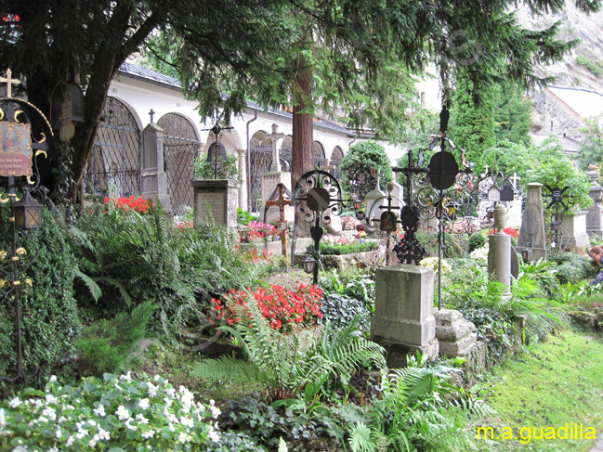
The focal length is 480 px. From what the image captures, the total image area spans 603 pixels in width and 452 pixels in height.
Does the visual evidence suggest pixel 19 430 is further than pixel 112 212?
No

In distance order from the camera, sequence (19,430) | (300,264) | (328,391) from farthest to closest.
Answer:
(300,264), (328,391), (19,430)

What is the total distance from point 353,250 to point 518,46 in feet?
19.6

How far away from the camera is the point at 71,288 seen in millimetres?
3505

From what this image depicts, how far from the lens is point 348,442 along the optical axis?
3.13m

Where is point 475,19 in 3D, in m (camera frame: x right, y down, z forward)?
(1.56, -1.86, 4.33)

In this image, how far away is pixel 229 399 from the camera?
358cm

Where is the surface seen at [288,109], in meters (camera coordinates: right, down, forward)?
(-0.34, -3.04, 12.55)

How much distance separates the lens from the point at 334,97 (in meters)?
9.21

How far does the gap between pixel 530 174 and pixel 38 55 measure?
13795 millimetres

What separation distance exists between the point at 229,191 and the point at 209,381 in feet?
18.3

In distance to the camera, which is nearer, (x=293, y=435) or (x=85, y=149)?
(x=293, y=435)

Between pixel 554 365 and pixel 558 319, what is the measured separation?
1.01 metres

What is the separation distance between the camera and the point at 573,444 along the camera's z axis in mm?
4060

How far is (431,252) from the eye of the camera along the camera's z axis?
11.2m

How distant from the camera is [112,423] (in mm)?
2454

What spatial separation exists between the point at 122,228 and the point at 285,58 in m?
3.55

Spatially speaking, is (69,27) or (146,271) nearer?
(69,27)

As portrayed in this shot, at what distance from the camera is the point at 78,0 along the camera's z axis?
397 cm

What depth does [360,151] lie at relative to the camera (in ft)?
73.1

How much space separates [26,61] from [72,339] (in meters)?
2.55

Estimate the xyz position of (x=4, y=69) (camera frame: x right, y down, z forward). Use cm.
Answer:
(-286, -151, 467)

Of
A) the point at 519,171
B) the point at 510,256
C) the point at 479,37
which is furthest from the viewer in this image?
the point at 519,171
